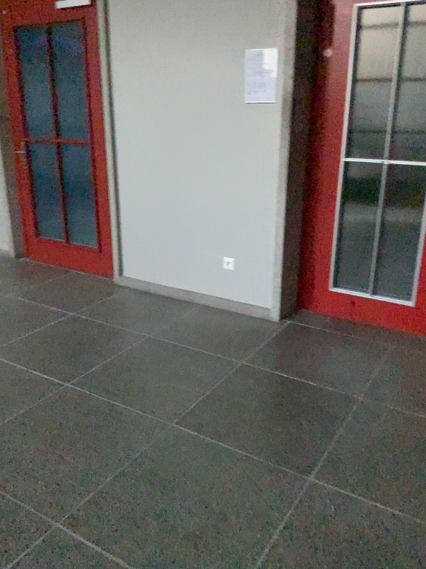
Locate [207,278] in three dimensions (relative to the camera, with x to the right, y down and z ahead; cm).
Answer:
(-4, -4, 371)

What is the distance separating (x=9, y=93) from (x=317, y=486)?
13.1 feet

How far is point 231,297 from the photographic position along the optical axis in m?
3.65

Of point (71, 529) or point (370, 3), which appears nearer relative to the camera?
point (71, 529)

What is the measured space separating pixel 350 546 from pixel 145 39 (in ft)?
10.4

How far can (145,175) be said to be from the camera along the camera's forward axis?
12.2ft

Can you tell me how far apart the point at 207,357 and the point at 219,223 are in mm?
1023

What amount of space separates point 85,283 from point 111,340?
1.11 metres

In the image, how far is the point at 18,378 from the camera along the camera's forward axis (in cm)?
272

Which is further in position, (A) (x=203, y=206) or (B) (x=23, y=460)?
(A) (x=203, y=206)

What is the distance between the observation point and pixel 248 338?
3.21 meters

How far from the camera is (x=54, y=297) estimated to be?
383cm

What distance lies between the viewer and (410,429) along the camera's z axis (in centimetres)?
232

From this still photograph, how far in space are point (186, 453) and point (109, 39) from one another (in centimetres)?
288

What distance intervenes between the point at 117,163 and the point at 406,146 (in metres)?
2.06

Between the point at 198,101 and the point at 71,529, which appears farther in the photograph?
the point at 198,101

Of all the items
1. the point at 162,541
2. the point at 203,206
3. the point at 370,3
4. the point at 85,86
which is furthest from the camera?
the point at 85,86

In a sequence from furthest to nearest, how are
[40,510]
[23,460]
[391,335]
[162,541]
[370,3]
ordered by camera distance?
[391,335] > [370,3] > [23,460] > [40,510] > [162,541]

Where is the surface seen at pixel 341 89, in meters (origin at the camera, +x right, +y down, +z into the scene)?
(0.78, -1.19, 3.07)

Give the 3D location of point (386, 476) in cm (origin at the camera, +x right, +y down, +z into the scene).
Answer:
(69, 76, 203)

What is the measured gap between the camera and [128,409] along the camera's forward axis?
8.04ft

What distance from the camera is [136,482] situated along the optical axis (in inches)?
78.5

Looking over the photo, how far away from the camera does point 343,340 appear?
3.19 meters
